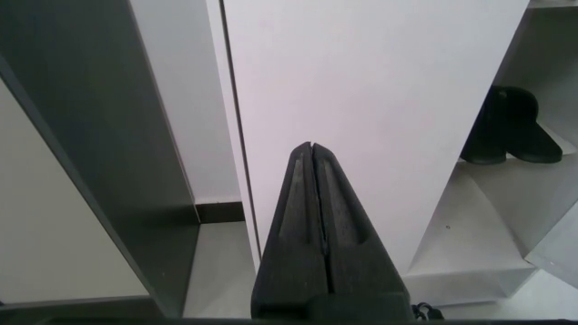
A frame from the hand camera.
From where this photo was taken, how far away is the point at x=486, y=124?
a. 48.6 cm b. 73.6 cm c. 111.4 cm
a.
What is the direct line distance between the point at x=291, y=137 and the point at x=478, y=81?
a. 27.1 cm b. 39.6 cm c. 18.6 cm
c.
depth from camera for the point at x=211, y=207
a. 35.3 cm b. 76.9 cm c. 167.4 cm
b.
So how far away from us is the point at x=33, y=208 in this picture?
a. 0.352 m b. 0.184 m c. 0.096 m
a.
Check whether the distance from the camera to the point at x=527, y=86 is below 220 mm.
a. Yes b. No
b.
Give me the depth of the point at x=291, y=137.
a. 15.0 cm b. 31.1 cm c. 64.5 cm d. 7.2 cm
b.
